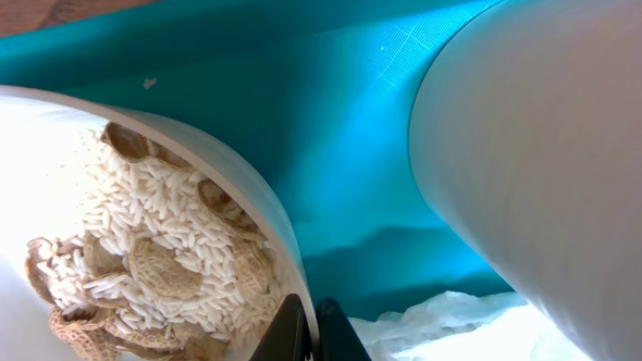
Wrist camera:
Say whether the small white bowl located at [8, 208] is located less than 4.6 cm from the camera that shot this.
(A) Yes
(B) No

(B) No

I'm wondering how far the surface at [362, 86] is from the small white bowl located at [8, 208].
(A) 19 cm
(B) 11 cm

(B) 11 cm

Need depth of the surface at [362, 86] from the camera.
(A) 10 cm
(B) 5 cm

(A) 10 cm

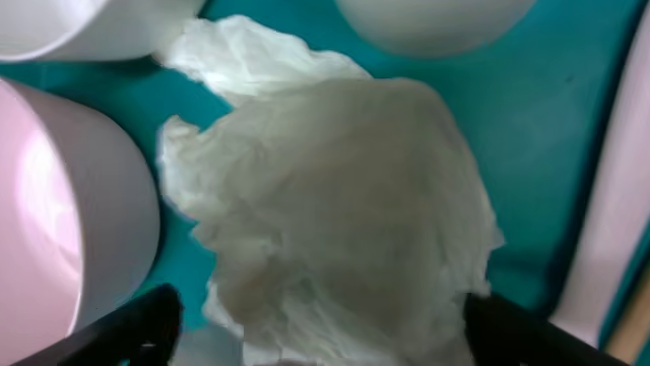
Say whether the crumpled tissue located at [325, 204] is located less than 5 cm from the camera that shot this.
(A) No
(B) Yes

(A) No

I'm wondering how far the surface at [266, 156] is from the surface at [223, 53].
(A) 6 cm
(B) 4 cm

(B) 4 cm

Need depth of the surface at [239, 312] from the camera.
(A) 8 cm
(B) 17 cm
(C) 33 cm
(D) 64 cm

(A) 8 cm

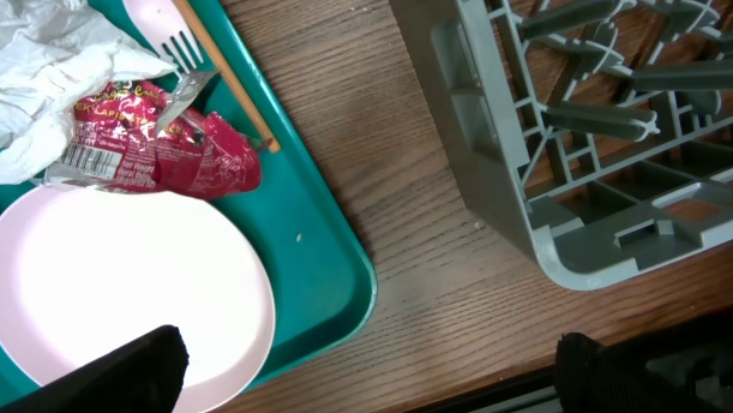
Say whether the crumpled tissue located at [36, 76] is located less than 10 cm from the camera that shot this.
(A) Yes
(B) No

(B) No

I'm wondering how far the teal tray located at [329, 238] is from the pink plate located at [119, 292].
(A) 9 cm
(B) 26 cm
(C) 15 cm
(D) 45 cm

(C) 15 cm

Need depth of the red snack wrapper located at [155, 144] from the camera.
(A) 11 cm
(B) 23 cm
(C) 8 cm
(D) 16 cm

(B) 23 cm

